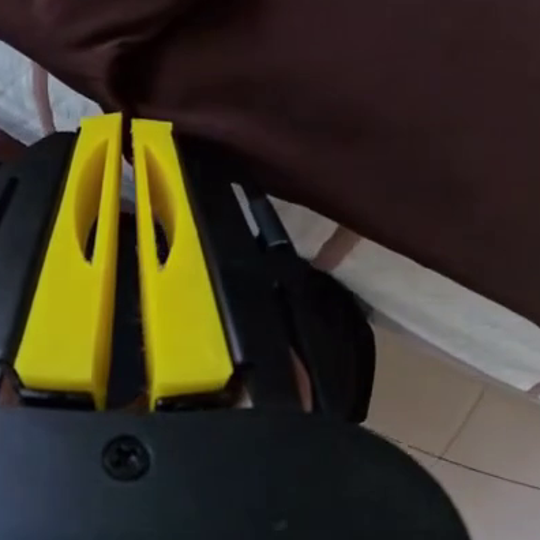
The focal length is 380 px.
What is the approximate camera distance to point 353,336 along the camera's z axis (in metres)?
0.247

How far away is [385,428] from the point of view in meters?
0.865

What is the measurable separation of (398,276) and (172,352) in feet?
0.577

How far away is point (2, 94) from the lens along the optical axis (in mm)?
198

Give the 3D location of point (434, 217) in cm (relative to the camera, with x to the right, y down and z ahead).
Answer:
(7.7, -2.0, 17.6)

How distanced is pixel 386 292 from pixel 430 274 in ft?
0.105

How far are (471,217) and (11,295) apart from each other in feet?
0.604

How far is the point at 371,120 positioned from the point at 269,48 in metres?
0.055

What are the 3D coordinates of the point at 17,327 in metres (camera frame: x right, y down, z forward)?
(-0.044, 0.013, 0.060)

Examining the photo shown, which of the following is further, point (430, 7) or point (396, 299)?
point (396, 299)

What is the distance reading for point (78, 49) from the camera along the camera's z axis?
0.490 ft

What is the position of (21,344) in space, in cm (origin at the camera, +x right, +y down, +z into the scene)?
(-4.3, 1.6, 5.9)

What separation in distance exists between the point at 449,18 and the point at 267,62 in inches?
3.60

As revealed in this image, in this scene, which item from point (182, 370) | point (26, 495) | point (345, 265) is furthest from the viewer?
point (345, 265)

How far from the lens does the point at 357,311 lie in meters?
0.257

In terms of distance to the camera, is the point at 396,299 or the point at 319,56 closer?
the point at 319,56

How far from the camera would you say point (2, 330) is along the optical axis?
0.190ft

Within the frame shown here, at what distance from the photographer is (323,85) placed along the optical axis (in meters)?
0.157

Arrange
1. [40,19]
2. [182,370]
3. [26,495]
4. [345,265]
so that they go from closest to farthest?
[26,495], [182,370], [40,19], [345,265]

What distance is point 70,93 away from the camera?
0.592 feet

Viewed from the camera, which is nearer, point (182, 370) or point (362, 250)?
point (182, 370)

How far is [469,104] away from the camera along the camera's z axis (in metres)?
0.159

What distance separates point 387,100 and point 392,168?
0.096 feet
